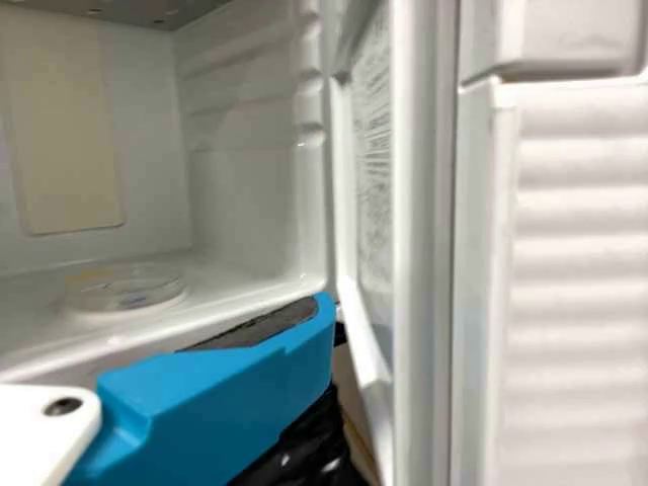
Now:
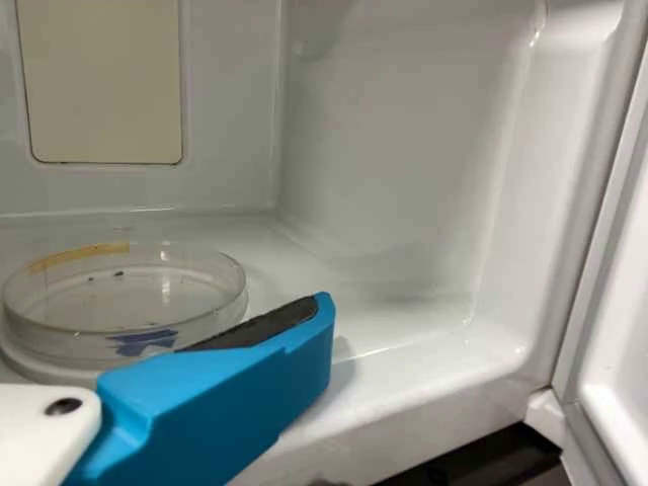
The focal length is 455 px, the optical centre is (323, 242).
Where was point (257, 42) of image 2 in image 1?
[166, 144]
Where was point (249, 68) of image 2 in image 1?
[163, 160]
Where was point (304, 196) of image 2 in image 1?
[209, 234]
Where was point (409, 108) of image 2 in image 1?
[257, 176]
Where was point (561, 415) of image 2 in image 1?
[341, 309]
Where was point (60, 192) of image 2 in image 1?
[46, 253]
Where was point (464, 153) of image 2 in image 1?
[284, 196]
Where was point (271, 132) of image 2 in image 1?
[182, 197]
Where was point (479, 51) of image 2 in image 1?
[281, 148]
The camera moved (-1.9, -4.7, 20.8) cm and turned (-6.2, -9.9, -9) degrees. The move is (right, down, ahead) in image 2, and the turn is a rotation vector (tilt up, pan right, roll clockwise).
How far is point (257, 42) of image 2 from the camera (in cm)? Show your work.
Match in image 1: (166, 144)
Lens distortion: small
Corrected for the turn = (166, 144) rotated by (6.2, 9.9, 9) degrees = (267, 79)
Shift in y = 79 − 42 = 37 px
Pixels from centre = 79 − 242 = -163 px
Depth = (focal length × move down − pixels from centre × move ahead) / shift = (455 × (-4.7) − (-163) × 20.8) / 37 = (-2138.5 − (-3390.4)) / 37 = 1251.9 / 37 = 33.8 cm
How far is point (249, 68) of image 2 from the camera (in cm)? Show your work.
Match in image 1: (163, 160)
Lens distortion: small
Corrected for the turn = (163, 160) rotated by (6.2, 9.9, 9) degrees = (262, 95)
Shift in y = 95 − 68 = 27 px
Pixels from centre = 95 − 242 = -147 px
Depth = (focal length × move down − pixels from centre × move ahead) / shift = (455 × (-4.7) − (-147) × 20.8) / 27 = (-2138.5 − (-3057.6)) / 27 = 919.1 / 27 = 34.0 cm
